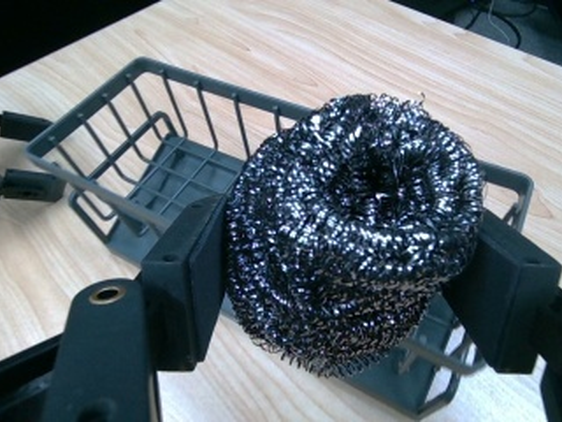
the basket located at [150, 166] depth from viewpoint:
11.0 in
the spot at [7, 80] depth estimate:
16.7 in
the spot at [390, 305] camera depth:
3.0 in
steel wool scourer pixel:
[355, 229]
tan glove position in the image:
Not in frame
